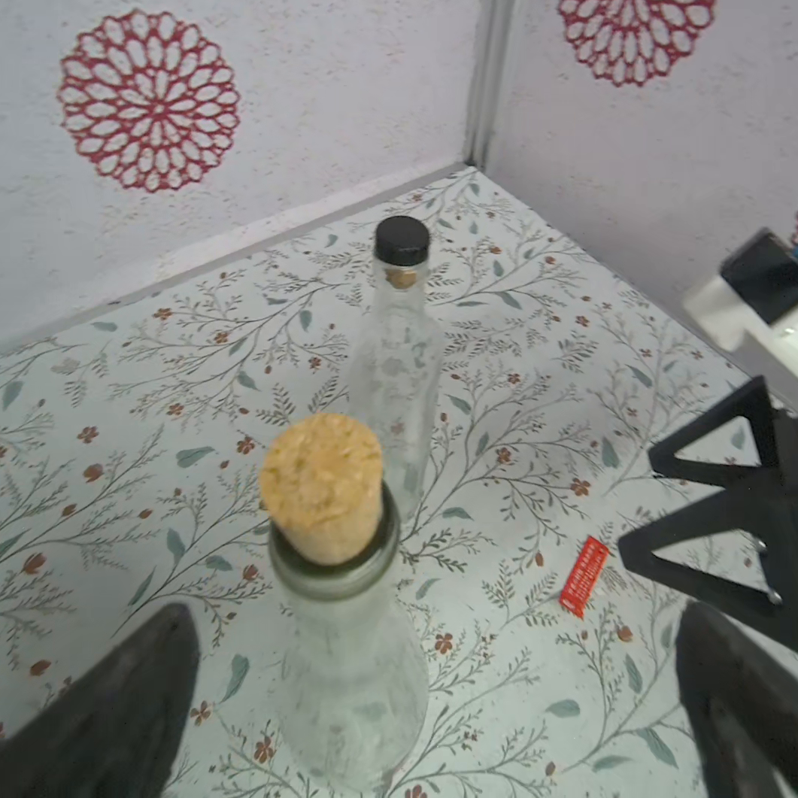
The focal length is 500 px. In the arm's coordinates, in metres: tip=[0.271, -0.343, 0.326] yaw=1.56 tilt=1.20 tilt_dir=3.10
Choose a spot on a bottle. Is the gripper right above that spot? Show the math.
Bottle: at (401, 338)
Spot straight below the gripper: (399, 766)
Offset right in the image ≈ -0.015 m
Offset up in the image ≈ 0.173 m
Image right, in the arm's axes = (cos(yaw), sin(yaw)) = (cos(1.56), sin(1.56)) = (0.011, 1.000)
Image up, in the arm's axes = (-sin(yaw), cos(yaw)) = (-1.000, 0.011)
Move = offset right * image right + offset up * image up = -0.015 * (0.011, 1.000) + 0.173 * (-1.000, 0.011) = (-0.173, -0.013) m
Target = tip + move = (0.271, -0.343) + (-0.173, -0.013) = (0.098, -0.356) m
Length of the move = sqrt((-0.173)^2 + (-0.013)^2) = 0.173 m
Lined up (within 0.02 m)? 0.173 >= 0.02, so no
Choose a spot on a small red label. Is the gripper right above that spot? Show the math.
Small red label: at (592, 555)
Spot straight below the gripper: (399, 766)
Offset right in the image ≈ 0.156 m
Offset up in the image ≈ 0.134 m
Image right, in the arm's axes = (cos(yaw), sin(yaw)) = (cos(1.56), sin(1.56)) = (0.011, 1.000)
Image up, in the arm's axes = (-sin(yaw), cos(yaw)) = (-1.000, 0.011)
Move = offset right * image right + offset up * image up = 0.156 * (0.011, 1.000) + 0.134 * (-1.000, 0.011) = (-0.132, 0.157) m
Target = tip + move = (0.271, -0.343) + (-0.132, 0.157) = (0.139, -0.186) m
Length of the move = sqrt((-0.132)^2 + 0.157^2) = 0.205 m
Lined up (within 0.02 m)? 0.205 >= 0.02, so no
